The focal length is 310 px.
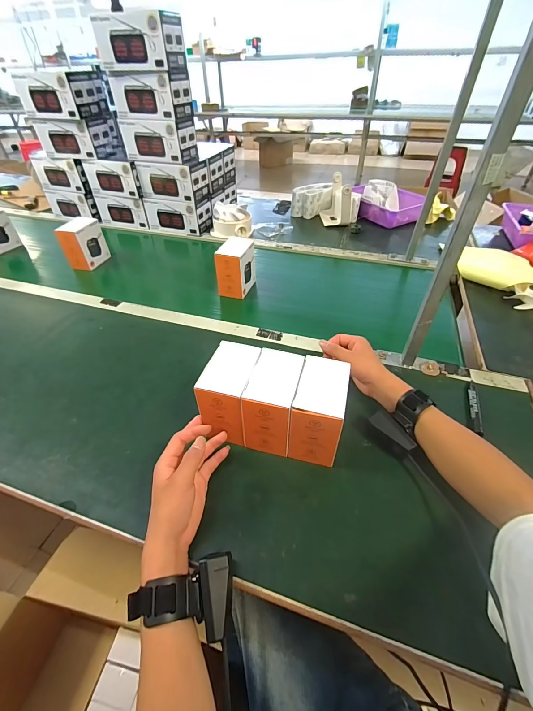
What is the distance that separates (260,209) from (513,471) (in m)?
1.096

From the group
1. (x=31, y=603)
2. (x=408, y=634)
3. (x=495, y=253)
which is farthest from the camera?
(x=495, y=253)

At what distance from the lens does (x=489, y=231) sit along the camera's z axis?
3.433 ft

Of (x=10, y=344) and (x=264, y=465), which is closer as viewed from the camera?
(x=264, y=465)

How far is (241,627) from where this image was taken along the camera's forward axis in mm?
518

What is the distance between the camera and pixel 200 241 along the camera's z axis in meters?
1.029

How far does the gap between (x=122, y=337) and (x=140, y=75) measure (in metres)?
0.684

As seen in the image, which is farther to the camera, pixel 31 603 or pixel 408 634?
pixel 31 603

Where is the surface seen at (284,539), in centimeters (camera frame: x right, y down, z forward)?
(2.1, 21.7, 36.8)

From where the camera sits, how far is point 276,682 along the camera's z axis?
0.464m

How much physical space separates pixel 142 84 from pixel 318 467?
1005 millimetres

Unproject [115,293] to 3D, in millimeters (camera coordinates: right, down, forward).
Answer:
(-593, -244, 1227)

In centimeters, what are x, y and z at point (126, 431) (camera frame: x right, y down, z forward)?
(-21.5, 11.6, 47.9)

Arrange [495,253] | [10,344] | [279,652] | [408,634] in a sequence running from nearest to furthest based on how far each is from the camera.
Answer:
[408,634] → [279,652] → [10,344] → [495,253]

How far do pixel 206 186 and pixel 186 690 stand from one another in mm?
1093

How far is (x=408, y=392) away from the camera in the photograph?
45.1 centimetres

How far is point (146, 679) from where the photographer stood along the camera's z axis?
0.260 m

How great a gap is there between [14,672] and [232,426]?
2.775 ft

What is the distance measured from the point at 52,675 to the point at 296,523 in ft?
2.979

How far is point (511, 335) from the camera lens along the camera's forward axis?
0.646 m

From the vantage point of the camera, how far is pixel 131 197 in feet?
3.259

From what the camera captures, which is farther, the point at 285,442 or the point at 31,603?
the point at 31,603

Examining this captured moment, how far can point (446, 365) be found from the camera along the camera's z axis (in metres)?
0.567
